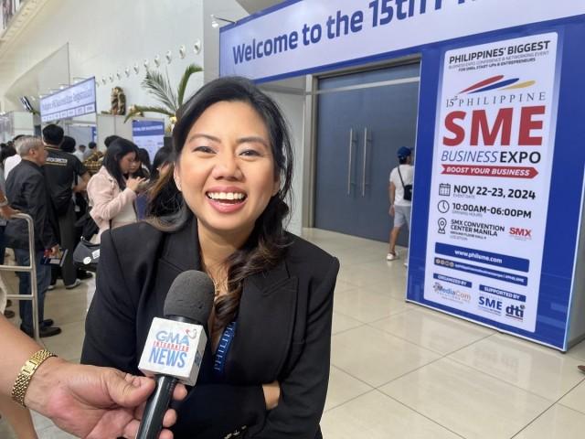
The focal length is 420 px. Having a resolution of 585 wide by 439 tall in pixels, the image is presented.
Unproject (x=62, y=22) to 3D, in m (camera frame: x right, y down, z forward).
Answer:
(-7.88, -6.76, 14.44)

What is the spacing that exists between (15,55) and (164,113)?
60.7ft

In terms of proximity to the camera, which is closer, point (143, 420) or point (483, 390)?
point (143, 420)

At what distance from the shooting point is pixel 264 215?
3.82 ft

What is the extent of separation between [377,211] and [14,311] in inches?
204

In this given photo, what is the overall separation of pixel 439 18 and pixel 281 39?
2.01 meters

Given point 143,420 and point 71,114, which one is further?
point 71,114

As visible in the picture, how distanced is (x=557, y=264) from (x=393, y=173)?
2681mm

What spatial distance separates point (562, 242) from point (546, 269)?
22 centimetres

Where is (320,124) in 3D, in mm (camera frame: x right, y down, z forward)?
(519, -1763, 7844)

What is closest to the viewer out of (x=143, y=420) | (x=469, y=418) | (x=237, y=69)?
(x=143, y=420)

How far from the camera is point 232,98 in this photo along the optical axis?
102 centimetres

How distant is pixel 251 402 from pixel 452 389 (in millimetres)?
1930

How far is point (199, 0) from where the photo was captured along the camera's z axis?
7.06 meters

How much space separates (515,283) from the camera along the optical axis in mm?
3131

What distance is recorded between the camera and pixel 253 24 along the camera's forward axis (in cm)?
510

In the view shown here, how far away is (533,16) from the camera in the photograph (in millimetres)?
2787

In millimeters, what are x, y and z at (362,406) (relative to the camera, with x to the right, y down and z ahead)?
(382, 1021, 2299)

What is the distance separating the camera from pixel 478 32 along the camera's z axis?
3068mm

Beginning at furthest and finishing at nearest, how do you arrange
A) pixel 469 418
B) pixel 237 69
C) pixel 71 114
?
pixel 71 114 → pixel 237 69 → pixel 469 418

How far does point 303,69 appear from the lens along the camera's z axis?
4531mm

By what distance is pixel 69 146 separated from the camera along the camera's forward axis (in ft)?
16.9

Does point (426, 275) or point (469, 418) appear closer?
point (469, 418)
